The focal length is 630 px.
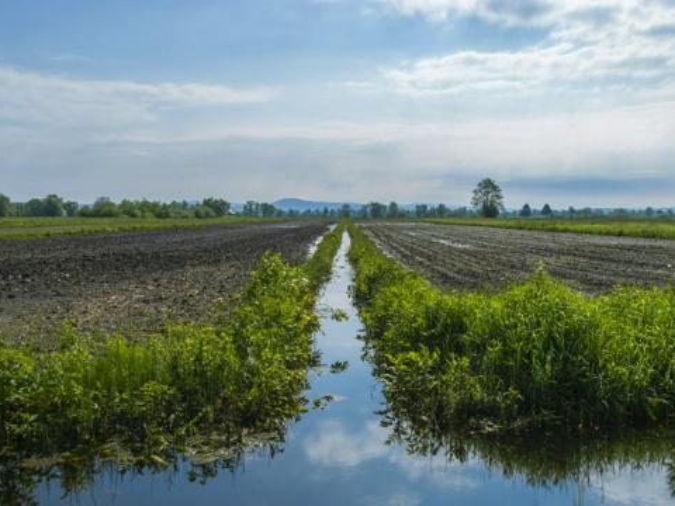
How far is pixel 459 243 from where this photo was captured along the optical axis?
44.6m

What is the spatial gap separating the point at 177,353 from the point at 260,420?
140 centimetres

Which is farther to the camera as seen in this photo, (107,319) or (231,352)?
(107,319)

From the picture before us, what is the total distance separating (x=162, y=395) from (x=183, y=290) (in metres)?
11.6

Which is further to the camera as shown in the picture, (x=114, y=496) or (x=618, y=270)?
(x=618, y=270)

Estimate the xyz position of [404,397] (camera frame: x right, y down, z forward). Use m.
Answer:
(0.88, 1.91, 8.29)

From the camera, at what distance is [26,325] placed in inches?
485

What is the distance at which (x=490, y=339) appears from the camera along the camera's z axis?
902 cm

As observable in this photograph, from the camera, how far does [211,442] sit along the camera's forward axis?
672 centimetres

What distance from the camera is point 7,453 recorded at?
633cm

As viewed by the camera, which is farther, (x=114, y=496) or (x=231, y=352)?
(x=231, y=352)

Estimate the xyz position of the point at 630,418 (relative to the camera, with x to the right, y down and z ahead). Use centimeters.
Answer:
(350, 197, 752)

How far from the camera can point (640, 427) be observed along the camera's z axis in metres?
7.27

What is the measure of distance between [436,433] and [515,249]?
3129 cm

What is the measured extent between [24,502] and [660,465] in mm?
6019

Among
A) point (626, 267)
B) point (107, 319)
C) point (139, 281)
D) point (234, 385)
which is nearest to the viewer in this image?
point (234, 385)

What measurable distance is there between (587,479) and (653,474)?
0.69 metres

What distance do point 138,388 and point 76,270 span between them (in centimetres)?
1838

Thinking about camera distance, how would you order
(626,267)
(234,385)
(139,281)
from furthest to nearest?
(626,267)
(139,281)
(234,385)

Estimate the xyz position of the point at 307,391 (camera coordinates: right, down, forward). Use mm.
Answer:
(-435, 1985, 8972)

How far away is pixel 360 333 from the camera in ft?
42.7

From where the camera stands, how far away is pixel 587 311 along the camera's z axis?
8743mm

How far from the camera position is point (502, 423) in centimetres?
723
